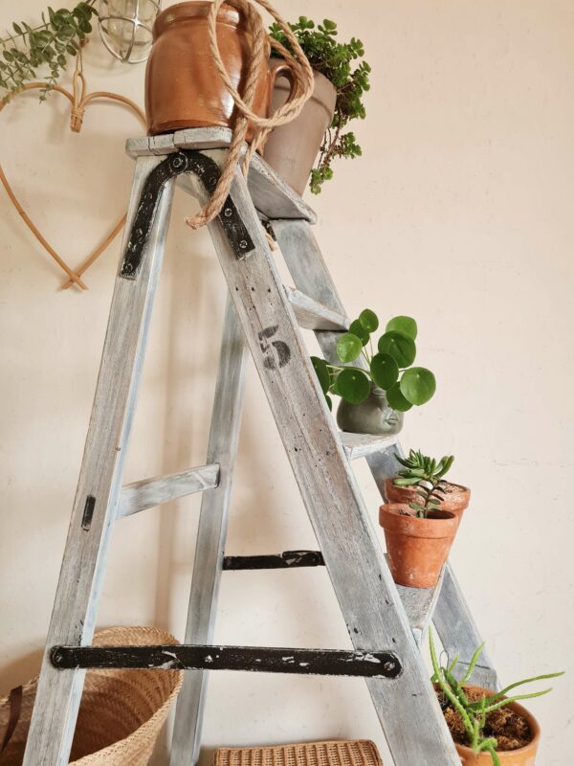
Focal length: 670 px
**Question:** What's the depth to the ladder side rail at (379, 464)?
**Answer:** Approximately 122 cm

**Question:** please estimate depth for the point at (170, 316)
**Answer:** Approximately 141 cm

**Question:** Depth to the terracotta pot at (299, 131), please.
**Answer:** Approximately 110 cm

